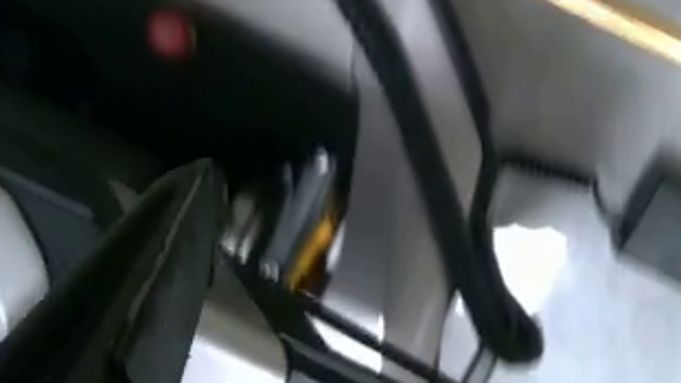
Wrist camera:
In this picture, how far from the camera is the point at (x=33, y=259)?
I'd say 0.305 meters.
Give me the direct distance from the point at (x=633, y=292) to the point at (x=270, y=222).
Somewhere around 0.419 meters.
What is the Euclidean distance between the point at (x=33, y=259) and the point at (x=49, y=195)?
0.028 meters
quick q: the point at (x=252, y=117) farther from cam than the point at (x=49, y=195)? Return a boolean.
true
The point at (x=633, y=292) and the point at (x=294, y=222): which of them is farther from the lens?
That's the point at (x=633, y=292).
